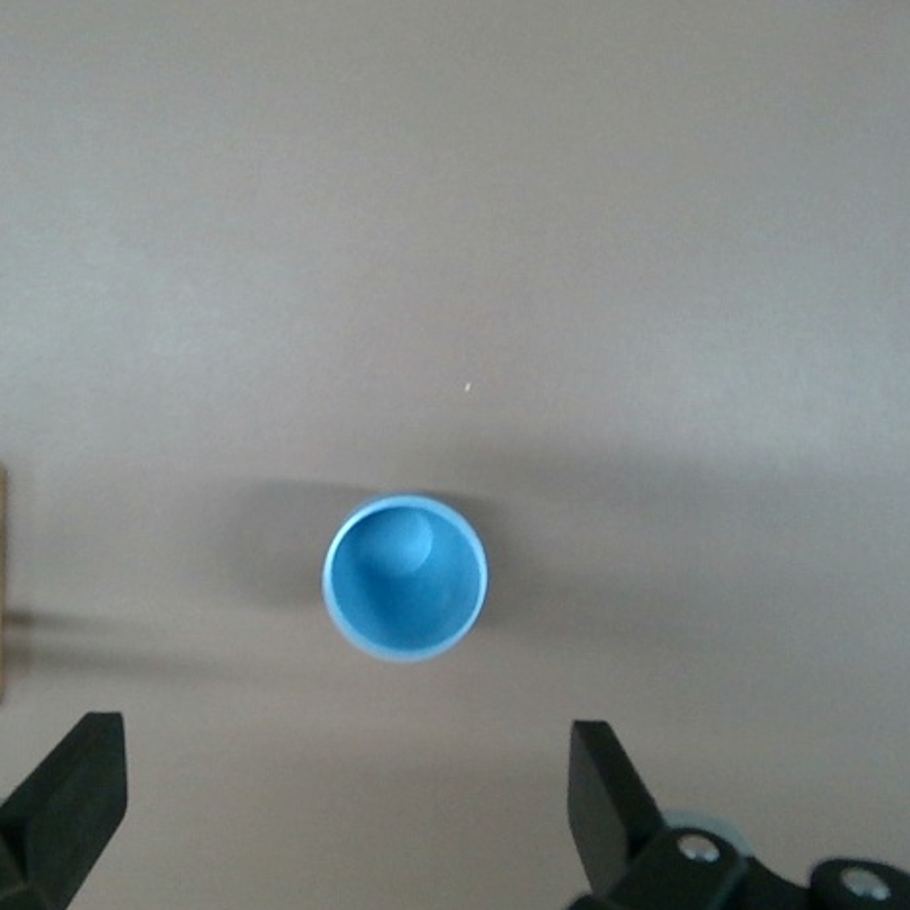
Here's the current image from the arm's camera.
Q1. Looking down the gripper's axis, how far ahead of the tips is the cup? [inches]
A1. 11.8 inches.

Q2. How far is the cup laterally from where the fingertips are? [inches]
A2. Right: 0.6 inches.

